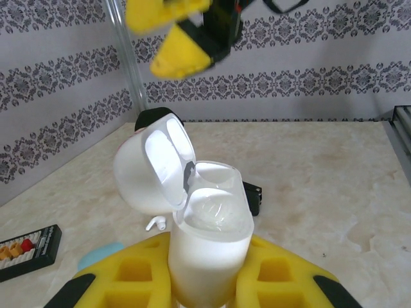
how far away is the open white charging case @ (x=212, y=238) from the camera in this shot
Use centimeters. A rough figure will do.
The open white charging case @ (x=212, y=238) sits about 6 centimeters away.
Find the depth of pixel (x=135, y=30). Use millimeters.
That's 191 millimeters.
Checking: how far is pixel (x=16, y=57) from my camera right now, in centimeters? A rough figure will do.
Depth: 53 centimeters.
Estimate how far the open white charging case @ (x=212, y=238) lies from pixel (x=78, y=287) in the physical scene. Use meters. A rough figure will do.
That's roughly 0.03 meters.
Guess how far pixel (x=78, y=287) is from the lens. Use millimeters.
That's 57 millimeters.
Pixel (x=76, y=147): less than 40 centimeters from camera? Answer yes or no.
no
